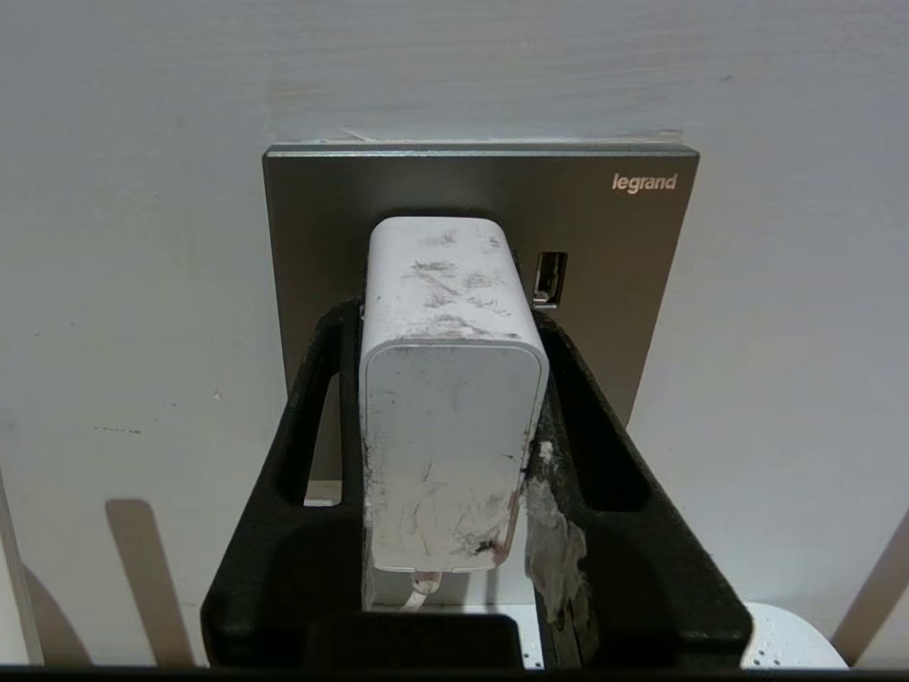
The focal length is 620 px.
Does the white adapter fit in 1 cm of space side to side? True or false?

false

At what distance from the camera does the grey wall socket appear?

12.0 cm

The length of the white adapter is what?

7.1 cm

